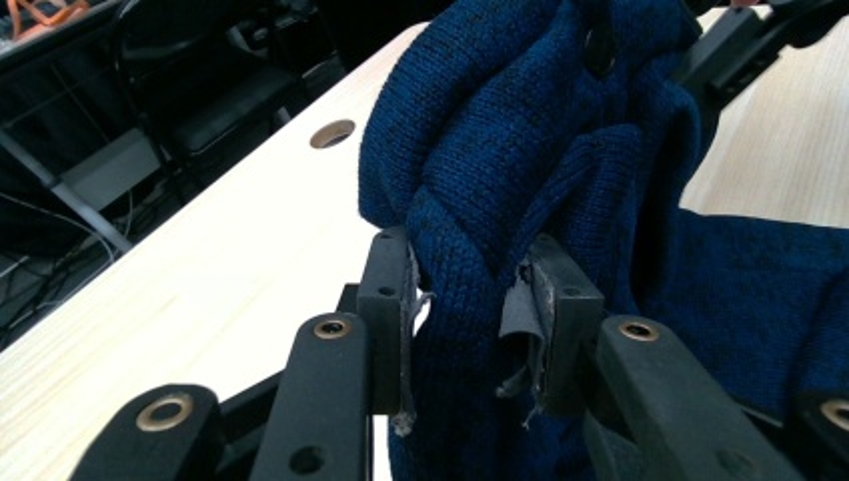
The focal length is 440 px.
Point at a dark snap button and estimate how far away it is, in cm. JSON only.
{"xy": [599, 45], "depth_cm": 11.0}
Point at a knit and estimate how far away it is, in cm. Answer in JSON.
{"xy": [523, 145], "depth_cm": 9.6}
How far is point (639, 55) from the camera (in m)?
0.121
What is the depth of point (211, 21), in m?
1.058
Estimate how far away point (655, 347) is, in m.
0.062
